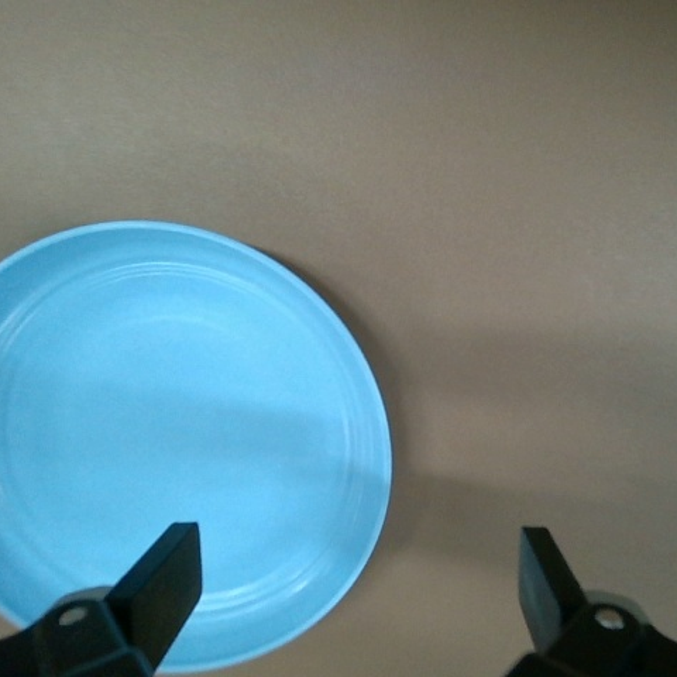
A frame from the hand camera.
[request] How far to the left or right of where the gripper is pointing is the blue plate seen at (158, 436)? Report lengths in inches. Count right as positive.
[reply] -3.9
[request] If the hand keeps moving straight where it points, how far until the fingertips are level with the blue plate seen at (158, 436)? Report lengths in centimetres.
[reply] 8.5
